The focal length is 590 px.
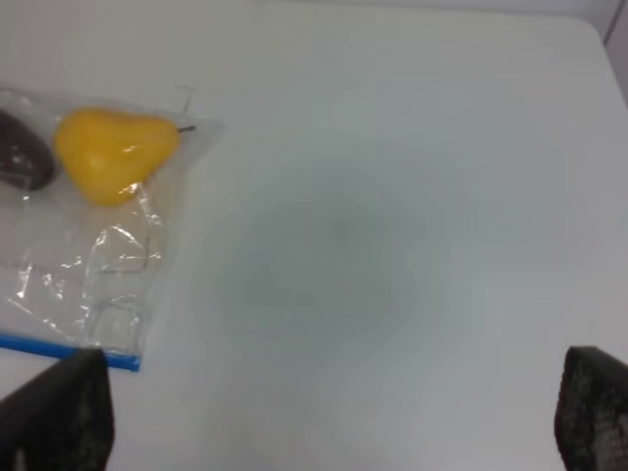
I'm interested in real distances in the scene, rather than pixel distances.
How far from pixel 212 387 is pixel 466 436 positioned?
0.549 feet

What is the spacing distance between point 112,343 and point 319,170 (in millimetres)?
225

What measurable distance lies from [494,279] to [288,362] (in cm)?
16.7

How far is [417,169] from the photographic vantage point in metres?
0.521

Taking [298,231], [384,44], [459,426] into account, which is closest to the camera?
[459,426]

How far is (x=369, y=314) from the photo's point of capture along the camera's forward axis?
43.0cm

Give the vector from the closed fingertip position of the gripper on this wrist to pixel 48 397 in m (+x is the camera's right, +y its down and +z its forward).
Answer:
(-0.047, -0.005, -0.024)

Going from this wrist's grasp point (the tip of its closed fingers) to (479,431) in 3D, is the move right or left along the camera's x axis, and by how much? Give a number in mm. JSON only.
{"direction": "right", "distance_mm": 100}

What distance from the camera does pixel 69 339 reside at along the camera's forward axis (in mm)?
428

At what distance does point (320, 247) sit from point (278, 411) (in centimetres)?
13.8

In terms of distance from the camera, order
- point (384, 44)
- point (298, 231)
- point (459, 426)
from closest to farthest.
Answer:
point (459, 426) < point (298, 231) < point (384, 44)

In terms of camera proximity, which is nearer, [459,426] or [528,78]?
[459,426]

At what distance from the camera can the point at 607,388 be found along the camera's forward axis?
0.329ft

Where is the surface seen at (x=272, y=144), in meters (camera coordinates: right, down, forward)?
(-0.037, -0.087, 0.544)

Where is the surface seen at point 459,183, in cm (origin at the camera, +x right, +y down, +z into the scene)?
(12.7, -4.9, 50.9)

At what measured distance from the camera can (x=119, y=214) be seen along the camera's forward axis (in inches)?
19.53

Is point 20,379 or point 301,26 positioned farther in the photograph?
point 301,26

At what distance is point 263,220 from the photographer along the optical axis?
0.490 m

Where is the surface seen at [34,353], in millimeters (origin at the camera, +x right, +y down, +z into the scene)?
(-194, 80, 419)

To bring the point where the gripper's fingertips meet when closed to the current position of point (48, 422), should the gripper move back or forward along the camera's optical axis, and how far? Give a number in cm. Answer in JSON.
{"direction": "back", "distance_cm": 2.5}

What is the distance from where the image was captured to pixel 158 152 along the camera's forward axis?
19.43 inches

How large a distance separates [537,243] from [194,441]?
0.962 ft

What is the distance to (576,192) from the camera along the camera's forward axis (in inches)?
19.60

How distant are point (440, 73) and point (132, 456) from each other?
0.454m

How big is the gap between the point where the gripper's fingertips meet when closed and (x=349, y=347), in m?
0.298

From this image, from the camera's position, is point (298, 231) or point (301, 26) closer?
point (298, 231)

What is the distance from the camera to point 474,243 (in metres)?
0.468
